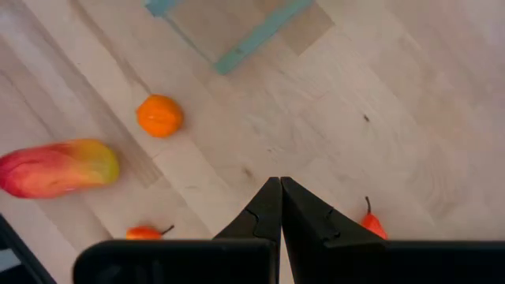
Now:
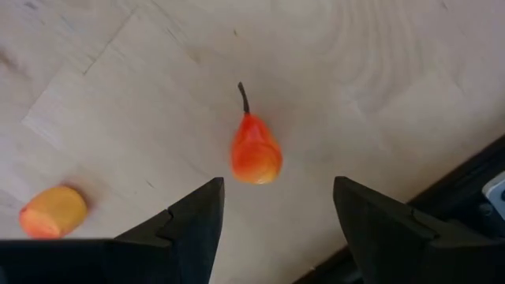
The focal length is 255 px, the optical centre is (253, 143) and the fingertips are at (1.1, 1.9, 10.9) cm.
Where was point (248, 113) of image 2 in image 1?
[369, 213]
